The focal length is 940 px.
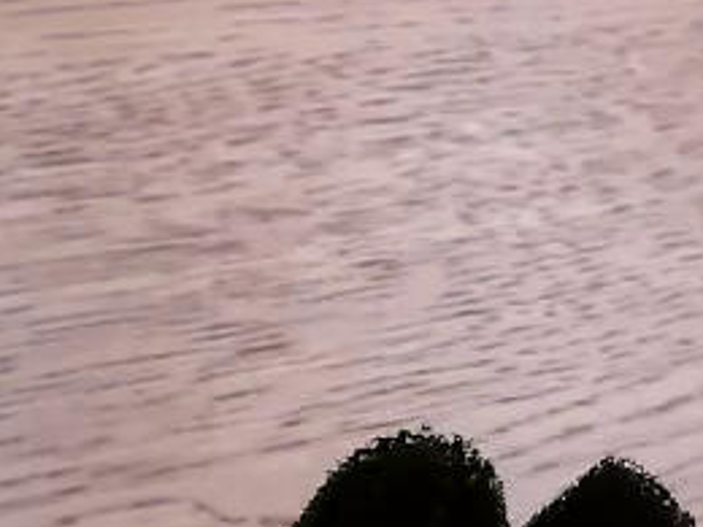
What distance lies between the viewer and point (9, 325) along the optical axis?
16.5 cm

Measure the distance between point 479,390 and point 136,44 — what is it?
9.2 centimetres

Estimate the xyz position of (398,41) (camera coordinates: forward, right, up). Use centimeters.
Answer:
(18.9, 0.9, 4.6)

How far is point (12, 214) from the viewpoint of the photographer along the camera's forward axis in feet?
0.56

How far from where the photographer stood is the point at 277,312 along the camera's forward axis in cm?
17.1

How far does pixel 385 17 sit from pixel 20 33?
6.9 centimetres

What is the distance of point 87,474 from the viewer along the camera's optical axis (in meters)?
0.16

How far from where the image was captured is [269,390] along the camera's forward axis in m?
0.17

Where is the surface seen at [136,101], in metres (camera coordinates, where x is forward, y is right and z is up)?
(0.179, -0.040, 0.030)

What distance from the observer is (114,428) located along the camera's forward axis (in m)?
0.16

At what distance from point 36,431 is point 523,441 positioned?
0.08 metres

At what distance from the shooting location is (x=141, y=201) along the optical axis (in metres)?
0.17

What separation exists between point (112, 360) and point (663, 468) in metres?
0.10

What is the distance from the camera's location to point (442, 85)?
0.616 ft

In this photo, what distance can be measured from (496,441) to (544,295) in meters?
0.03

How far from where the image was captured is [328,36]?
0.615ft

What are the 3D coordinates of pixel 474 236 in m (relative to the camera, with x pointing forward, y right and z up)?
(0.179, 0.024, 0.005)

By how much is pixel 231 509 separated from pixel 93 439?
0.082 feet
